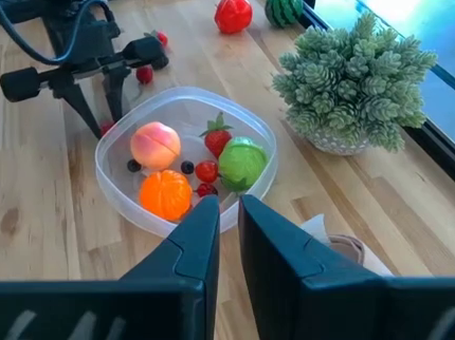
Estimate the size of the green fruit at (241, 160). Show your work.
Actual size ≈ 5.7 cm
Edge pixels: (224, 184), (255, 144)
Size in pixels = sqrt((255 - 224)^2 + (184 - 144)^2) = 51 px
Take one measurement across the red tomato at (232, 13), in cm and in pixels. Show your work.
Actual size ≈ 6.2 cm
Edge pixels: (216, 13), (251, 13)
Size in pixels = 251 - 216 = 35 px
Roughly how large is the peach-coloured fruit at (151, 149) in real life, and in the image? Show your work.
Actual size ≈ 5.4 cm
Edge pixels: (140, 164), (169, 127)
Size in pixels = sqrt((169 - 140)^2 + (164 - 127)^2) = 47 px
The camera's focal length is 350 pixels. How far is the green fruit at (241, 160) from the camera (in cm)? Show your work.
Distance = focal length * actual size / size in pixels = 350 * 5.7 / 51 = 39.1 cm
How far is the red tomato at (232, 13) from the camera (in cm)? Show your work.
Distance = focal length * actual size / size in pixels = 350 * 6.2 / 35 = 62.0 cm
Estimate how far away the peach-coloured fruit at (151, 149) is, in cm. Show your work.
Distance = focal length * actual size / size in pixels = 350 * 5.4 / 47 = 40.2 cm
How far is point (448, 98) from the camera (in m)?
1.908
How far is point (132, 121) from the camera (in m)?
0.450
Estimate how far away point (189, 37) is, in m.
0.622
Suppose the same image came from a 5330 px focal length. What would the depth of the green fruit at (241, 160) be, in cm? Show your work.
Distance = focal length * actual size / size in pixels = 5330 * 5.7 / 51 = 595.7 cm
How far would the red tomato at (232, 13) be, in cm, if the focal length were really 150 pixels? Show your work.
Distance = focal length * actual size / size in pixels = 150 * 6.2 / 35 = 26.6 cm
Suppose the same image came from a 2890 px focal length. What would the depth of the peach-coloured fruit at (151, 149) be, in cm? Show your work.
Distance = focal length * actual size / size in pixels = 2890 * 5.4 / 47 = 332.0 cm
